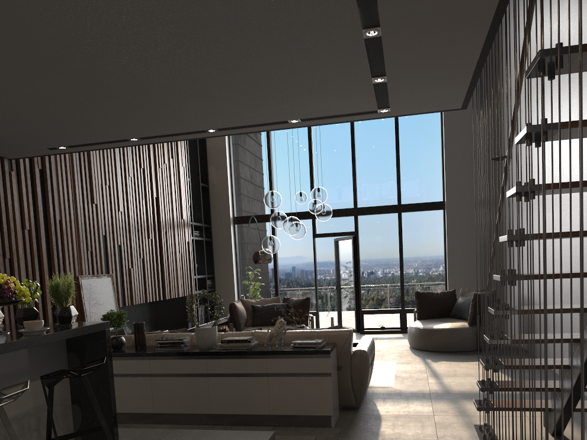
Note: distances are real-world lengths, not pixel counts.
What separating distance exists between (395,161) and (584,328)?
7.55 meters

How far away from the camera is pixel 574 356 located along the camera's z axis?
11.0ft

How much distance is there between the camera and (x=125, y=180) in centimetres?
744

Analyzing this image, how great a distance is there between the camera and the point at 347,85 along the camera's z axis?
12.2 ft

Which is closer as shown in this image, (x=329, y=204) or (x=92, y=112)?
(x=92, y=112)

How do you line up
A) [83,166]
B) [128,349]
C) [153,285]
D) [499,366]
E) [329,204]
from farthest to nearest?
[329,204] > [153,285] > [83,166] > [128,349] > [499,366]

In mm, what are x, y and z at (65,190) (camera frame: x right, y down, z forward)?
(-2613, -331, 6070)

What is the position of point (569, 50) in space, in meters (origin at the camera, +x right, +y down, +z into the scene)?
(1.00, -0.60, 2.00)

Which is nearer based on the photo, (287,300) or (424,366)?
(424,366)

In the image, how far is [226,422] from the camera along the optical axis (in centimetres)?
457

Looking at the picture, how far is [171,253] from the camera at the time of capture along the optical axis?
8577mm

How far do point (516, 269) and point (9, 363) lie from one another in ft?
24.6

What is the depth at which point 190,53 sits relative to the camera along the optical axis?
305 centimetres

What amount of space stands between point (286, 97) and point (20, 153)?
285 centimetres

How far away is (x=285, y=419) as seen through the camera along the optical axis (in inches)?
175

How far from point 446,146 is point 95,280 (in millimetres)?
6792

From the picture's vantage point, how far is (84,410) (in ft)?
10.6

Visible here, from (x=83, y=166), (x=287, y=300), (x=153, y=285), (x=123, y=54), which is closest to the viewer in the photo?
(x=123, y=54)

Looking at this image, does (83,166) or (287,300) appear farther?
(287,300)

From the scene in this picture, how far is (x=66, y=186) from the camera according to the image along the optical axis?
6094 mm

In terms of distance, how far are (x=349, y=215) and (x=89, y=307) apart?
227 inches

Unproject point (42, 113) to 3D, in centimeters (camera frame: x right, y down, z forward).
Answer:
(-183, -76, 395)

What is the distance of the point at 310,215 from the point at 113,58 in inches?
306
